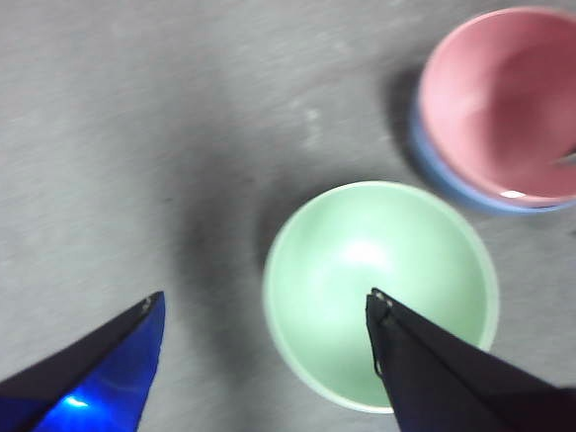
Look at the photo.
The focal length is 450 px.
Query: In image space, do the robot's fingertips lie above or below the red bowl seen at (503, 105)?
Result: Below
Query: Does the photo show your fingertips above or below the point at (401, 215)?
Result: Below
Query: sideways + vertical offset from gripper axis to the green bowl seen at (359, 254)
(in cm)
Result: Right: 7.6 centimetres / down: 8.9 centimetres
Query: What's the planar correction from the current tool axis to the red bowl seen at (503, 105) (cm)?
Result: Right: 20.5 centimetres / up: 2.3 centimetres
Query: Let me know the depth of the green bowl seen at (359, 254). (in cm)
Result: 36.9 centimetres
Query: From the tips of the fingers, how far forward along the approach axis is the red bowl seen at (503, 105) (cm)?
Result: 28.6 centimetres
